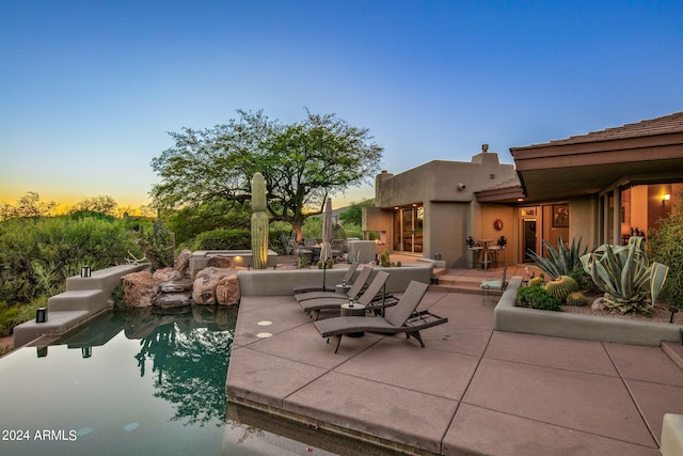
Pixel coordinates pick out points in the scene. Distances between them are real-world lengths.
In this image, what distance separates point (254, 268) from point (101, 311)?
13.6ft

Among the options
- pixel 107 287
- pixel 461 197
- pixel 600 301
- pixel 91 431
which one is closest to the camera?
pixel 91 431

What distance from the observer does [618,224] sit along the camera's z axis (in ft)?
27.2

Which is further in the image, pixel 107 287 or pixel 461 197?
pixel 461 197

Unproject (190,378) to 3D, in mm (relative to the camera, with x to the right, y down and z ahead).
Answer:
(-2146, 2138, 4953)

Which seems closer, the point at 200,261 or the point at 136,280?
the point at 136,280

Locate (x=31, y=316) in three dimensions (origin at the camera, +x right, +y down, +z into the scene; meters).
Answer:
(-7.46, 2.13, 8.39)

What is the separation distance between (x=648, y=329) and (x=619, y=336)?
383 mm

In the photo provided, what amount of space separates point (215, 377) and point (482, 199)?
1192cm

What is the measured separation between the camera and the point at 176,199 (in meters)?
19.0

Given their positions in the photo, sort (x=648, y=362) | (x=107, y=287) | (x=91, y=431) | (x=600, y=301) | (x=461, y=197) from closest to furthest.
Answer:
1. (x=91, y=431)
2. (x=648, y=362)
3. (x=600, y=301)
4. (x=107, y=287)
5. (x=461, y=197)

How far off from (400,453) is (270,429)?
4.29 feet

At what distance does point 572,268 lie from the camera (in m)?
8.07

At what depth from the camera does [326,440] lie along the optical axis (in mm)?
3252

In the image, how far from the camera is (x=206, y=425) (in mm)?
3699

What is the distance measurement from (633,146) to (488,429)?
5.28m

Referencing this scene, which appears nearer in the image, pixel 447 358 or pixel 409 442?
pixel 409 442

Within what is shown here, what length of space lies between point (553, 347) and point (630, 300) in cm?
176

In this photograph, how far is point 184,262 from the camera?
11.7 m

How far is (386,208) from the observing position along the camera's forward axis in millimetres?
18438

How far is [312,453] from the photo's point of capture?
3092 millimetres

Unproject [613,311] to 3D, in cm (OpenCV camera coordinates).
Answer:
(464, 142, 596)

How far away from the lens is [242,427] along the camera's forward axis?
3.56 meters
